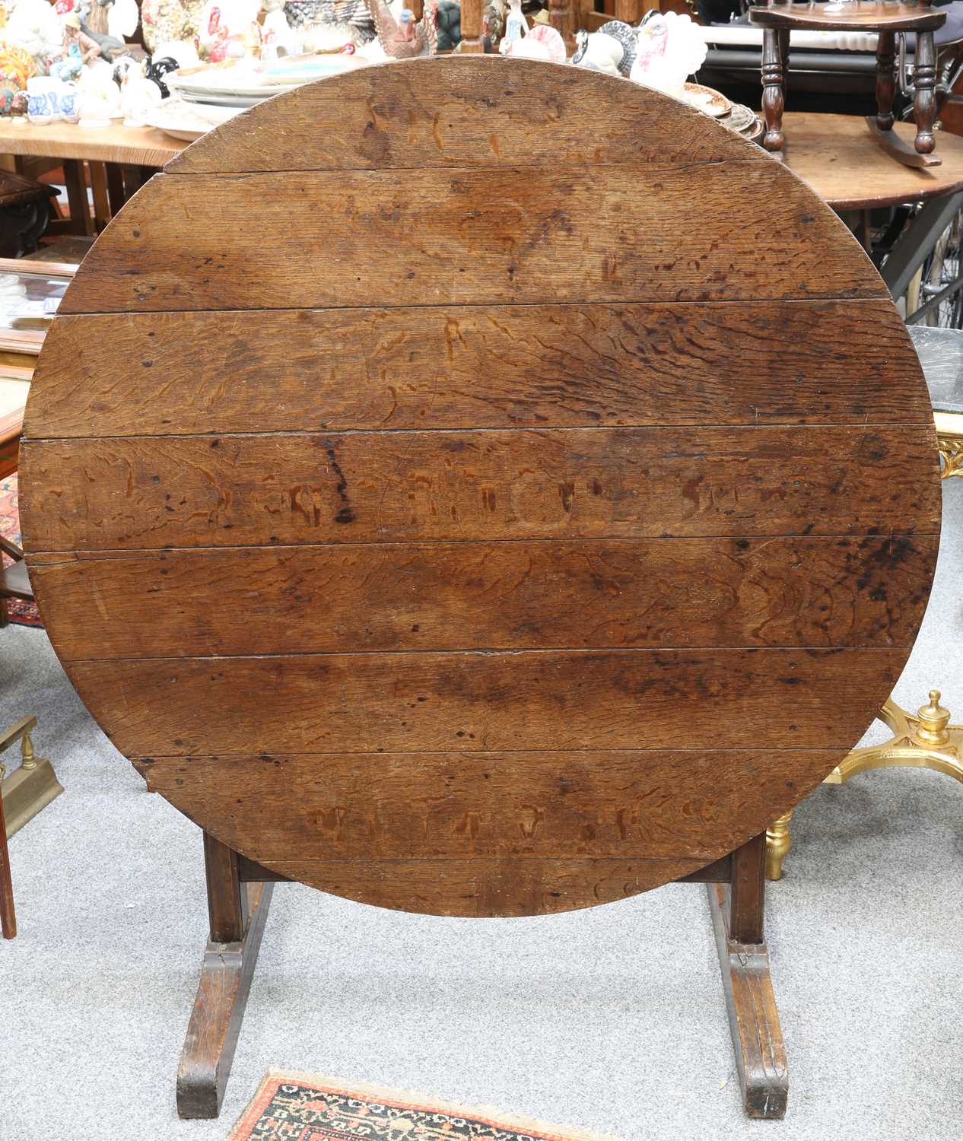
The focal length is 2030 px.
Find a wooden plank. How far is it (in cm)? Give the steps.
Pixel: (472, 486)
Opposite edges: (20, 500), (931, 479)
Size in pixels = √((931 - 20)² + (500 - 479)²) = 911 px
Real size ≈ 112.0 cm
Depth = focal length · real size / size in pixels = 2030 · 112.0 / 911 = 249.6 cm
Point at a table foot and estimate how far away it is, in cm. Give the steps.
Pixel: (220, 1013)
Opposite edges: (189, 1116), (259, 883)
Size in pixels = √((259 - 189)² + (1116 - 883)²) = 243 px
Real size ≈ 33.9 cm
Depth = focal length · real size / size in pixels = 2030 · 33.9 / 243 = 283.2 cm
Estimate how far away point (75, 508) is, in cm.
251.5
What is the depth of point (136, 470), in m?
2.494
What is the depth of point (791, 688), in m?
2.572
